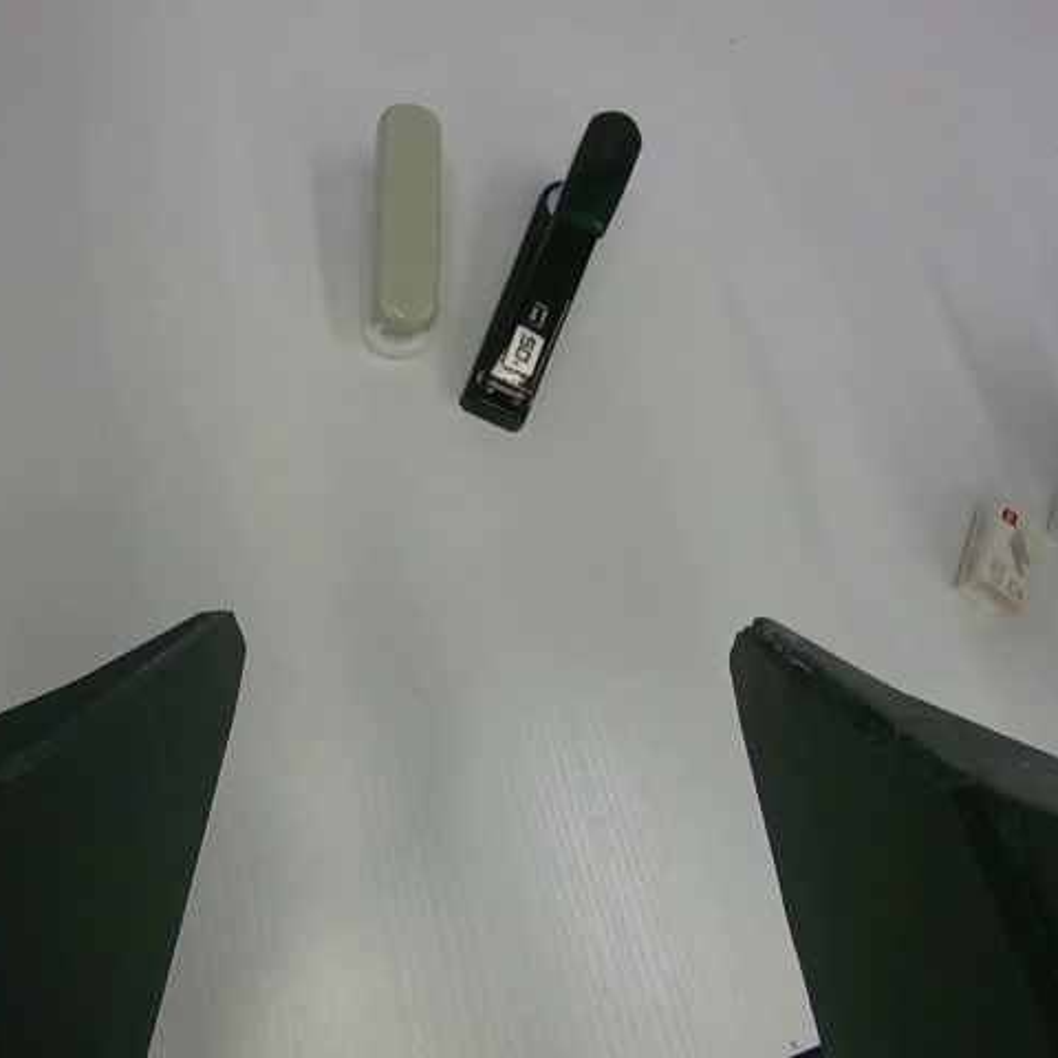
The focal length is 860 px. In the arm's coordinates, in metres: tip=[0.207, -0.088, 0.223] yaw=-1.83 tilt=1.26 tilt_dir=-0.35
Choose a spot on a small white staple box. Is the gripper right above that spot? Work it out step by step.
Small white staple box: at (1001, 552)
Going straight down, the gripper lands at: (343, 771)
Offset right in the image ≈ 0.329 m
Offset up in the image ≈ 0.118 m
Image right, in the arm's axes = (cos(yaw), sin(yaw)) = (cos(-1.83), sin(-1.83)) = (-0.256, -0.967)
Image up, in the arm's axes = (-sin(yaw), cos(yaw)) = (0.967, -0.256)
Move = offset right × image right + offset up × image up = 0.329 × (-0.256, -0.967) + 0.118 × (0.967, -0.256) = (0.030, -0.348) m
Goal = tip + move = (0.207, -0.088) + (0.030, -0.348) = (0.237, -0.436) m
Distance to move = √(0.030² + (-0.348)²) = 0.349 m
Lined up (within 0.02 m)? 0.349 ≥ 0.02, so no
